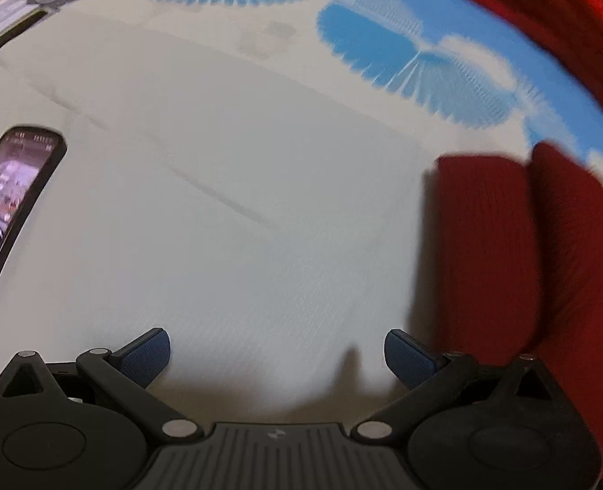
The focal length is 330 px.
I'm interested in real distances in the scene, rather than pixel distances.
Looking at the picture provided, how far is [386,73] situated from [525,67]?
1.291 feet

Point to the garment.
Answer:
(512, 244)

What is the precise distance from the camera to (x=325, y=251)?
22.4 centimetres

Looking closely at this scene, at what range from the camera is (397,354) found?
0.418 feet

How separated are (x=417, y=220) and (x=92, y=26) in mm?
410

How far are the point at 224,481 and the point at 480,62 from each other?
557mm

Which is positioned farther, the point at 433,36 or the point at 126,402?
the point at 433,36

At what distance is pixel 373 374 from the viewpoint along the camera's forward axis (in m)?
0.20

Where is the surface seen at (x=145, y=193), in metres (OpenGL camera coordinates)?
(-0.109, 0.036, -0.214)

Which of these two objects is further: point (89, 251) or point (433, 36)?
point (433, 36)

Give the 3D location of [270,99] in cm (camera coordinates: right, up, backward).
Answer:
(-2.6, 12.5, -26.8)

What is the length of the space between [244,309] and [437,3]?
2.105 feet

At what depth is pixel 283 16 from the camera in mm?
328

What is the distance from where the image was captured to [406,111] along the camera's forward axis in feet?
0.98

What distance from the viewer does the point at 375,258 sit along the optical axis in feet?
0.75

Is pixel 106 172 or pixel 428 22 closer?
pixel 106 172

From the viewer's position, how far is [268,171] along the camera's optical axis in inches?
9.41

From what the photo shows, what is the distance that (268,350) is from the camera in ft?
0.63

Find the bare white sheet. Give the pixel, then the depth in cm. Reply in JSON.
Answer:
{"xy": [243, 199], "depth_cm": 22.6}
